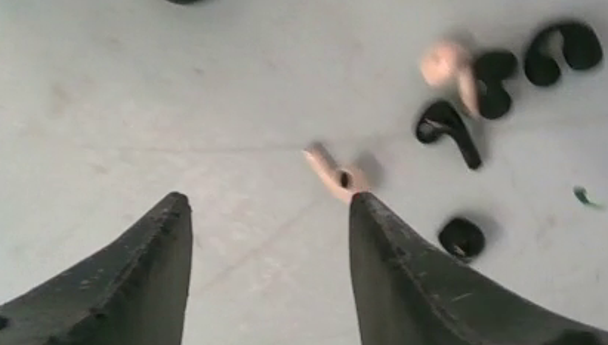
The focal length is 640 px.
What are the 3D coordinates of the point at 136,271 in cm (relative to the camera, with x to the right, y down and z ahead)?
(-2.6, 1.5, 9.7)

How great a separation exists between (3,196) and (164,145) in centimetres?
9.5

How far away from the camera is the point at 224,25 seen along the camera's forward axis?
0.872ft

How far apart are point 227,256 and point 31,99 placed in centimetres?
12.0

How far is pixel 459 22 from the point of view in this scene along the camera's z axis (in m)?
0.242

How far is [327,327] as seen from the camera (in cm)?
27.9

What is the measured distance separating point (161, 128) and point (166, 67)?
27 millimetres

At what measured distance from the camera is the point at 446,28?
9.60 inches

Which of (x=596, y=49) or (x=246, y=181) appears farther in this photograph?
(x=246, y=181)

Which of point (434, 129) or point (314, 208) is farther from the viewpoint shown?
point (314, 208)

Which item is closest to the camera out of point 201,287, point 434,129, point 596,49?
point 596,49

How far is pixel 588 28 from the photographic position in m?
0.223

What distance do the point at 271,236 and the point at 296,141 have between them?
4.3 centimetres

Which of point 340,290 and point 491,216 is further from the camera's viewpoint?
point 340,290

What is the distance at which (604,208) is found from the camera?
242 millimetres

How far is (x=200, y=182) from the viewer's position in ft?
0.924

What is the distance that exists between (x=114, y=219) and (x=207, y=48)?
9.3 centimetres

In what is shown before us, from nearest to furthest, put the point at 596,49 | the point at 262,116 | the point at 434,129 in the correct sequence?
the point at 596,49
the point at 434,129
the point at 262,116

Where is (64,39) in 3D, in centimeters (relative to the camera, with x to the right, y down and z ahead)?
(-11.1, -6.2, 28.6)

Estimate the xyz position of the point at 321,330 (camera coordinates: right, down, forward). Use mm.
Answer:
(7, 68, 280)

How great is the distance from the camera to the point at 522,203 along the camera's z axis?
0.817 ft

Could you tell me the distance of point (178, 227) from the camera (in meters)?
0.135
